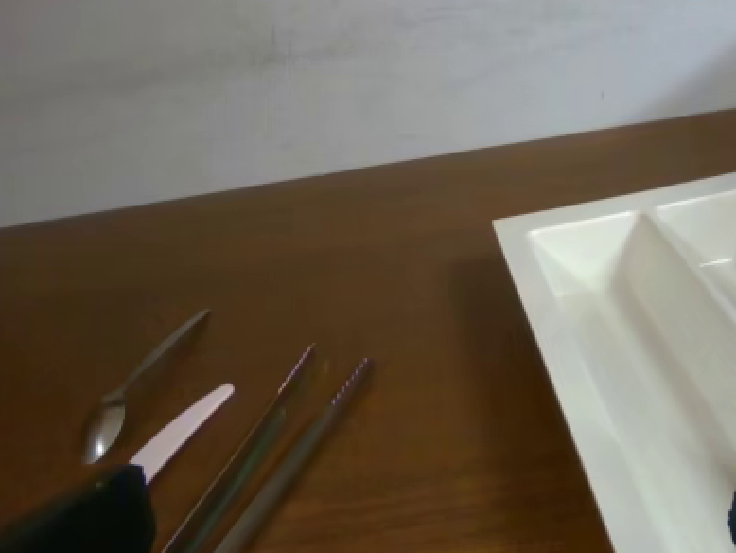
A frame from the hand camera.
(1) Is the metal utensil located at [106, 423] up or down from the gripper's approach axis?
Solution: down
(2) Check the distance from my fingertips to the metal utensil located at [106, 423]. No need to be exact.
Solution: approx. 33 cm
